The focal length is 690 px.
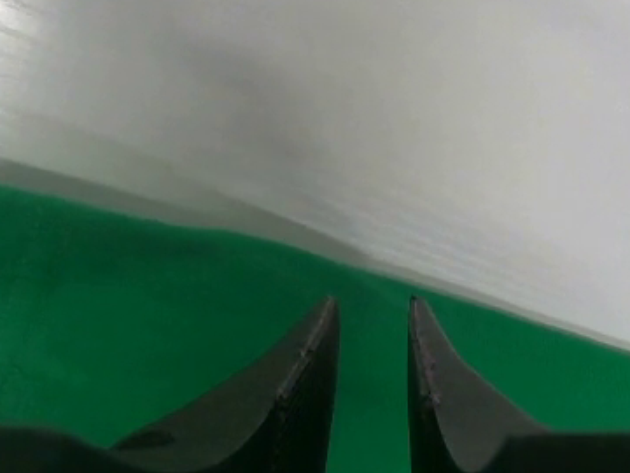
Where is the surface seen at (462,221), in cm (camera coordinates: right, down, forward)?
(4.3, -0.4, 19.6)

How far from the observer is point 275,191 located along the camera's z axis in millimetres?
178

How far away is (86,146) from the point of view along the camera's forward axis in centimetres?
16.3

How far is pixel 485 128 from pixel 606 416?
0.119 m

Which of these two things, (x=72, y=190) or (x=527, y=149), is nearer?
(x=72, y=190)

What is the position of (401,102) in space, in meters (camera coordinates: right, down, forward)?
(0.023, -0.035, 0.179)

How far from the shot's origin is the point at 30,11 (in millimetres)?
151

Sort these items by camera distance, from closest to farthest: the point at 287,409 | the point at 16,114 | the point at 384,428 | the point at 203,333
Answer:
the point at 287,409, the point at 16,114, the point at 203,333, the point at 384,428

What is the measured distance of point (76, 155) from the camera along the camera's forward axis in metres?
0.163

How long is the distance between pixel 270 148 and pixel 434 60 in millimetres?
49

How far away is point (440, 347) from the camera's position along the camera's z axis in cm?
11.2

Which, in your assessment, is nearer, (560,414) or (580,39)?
(580,39)

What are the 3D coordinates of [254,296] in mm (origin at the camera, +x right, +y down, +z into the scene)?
(-15, 16, 183)

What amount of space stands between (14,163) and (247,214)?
2.10 inches

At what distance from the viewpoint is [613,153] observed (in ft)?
0.665

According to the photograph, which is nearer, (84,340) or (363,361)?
(84,340)

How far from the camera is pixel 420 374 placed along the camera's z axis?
100 mm

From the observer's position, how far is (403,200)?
18.8 cm

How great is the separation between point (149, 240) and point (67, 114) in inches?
1.35

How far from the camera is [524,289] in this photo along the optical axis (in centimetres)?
21.0

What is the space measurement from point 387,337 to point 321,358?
0.259ft

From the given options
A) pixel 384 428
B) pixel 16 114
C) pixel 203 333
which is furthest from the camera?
pixel 384 428

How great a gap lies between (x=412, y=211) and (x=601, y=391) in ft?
0.337
